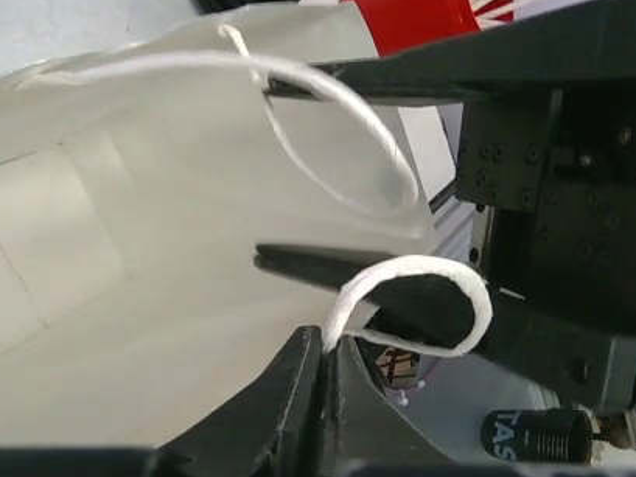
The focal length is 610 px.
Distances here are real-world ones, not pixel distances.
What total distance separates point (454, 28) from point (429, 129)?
0.212 meters

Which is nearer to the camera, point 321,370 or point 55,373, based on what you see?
point 321,370

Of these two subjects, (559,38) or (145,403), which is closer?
(559,38)

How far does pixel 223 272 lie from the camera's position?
1.667ft

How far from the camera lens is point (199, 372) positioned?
492 millimetres

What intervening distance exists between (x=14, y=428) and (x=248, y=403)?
0.358m

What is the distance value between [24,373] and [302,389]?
356mm

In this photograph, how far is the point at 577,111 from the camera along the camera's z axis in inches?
7.62

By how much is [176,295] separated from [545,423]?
0.533m

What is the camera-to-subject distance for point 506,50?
0.175 metres

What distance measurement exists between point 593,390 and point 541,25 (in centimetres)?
10.1

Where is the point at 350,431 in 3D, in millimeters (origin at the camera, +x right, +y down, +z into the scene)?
(5, 27, 84)

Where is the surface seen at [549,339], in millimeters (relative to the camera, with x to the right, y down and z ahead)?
(66, 29, 170)

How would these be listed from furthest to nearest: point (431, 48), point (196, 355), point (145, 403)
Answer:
1. point (196, 355)
2. point (145, 403)
3. point (431, 48)

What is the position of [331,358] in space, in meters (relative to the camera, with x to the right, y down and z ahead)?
(0.003, 0.026, 0.132)

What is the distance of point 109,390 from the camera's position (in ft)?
1.430

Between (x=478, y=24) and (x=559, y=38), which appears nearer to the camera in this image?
(x=559, y=38)

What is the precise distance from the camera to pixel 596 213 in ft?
0.578

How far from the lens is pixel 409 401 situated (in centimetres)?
71.3

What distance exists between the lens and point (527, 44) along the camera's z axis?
0.562 ft

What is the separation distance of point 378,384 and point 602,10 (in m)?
0.554

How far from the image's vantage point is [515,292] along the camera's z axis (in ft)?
0.733

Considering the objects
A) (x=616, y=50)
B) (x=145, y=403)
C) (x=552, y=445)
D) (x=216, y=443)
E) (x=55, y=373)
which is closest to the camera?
(x=216, y=443)
